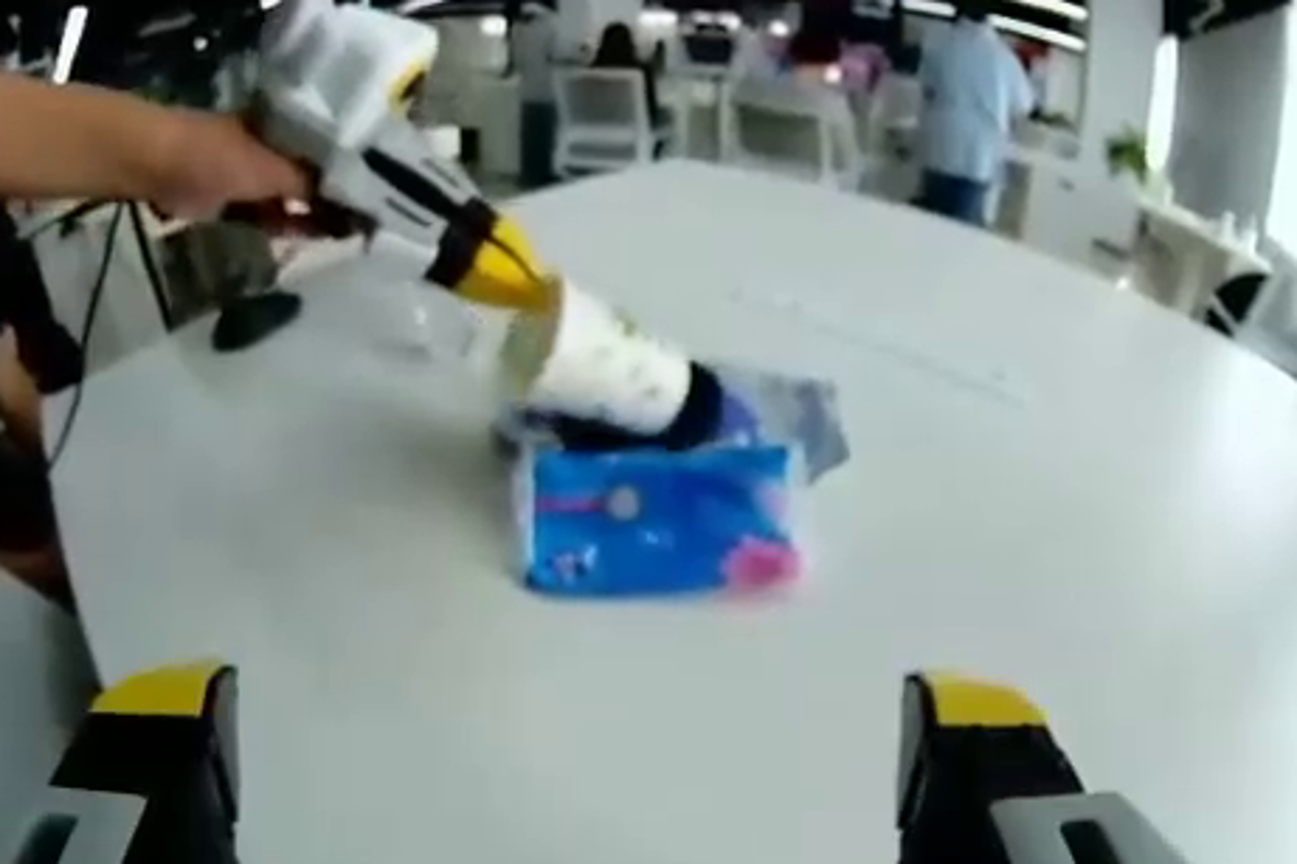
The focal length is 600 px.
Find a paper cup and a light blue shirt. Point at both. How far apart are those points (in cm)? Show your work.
Paper cup: pixel (578, 361), depth ~ 27.9 cm
Light blue shirt: pixel (972, 80), depth ~ 172.3 cm
Gap in the image plane ~ 213.9 cm
Depth gap = 172.3 - 27.9 = 144.4 cm
Total distance = sqrt(gap in the image plane**2 + depth gap**2) = sqrt(213.9**2 + 144.4**2) = 258.1 cm
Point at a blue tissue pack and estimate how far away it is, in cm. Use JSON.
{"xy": [640, 519], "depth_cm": 29.1}
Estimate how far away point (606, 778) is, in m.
0.197
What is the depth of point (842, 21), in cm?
244.5
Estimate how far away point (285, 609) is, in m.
0.267
